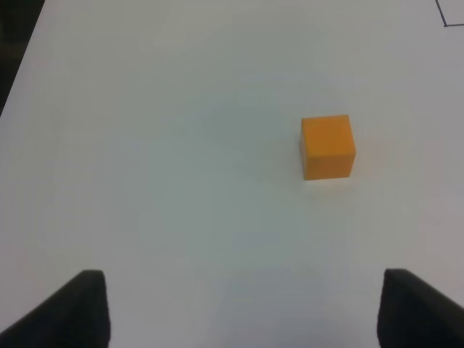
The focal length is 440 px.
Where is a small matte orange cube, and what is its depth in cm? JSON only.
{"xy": [328, 143], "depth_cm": 36.4}
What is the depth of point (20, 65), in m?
0.50
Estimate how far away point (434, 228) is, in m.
0.36
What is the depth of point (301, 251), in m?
0.36
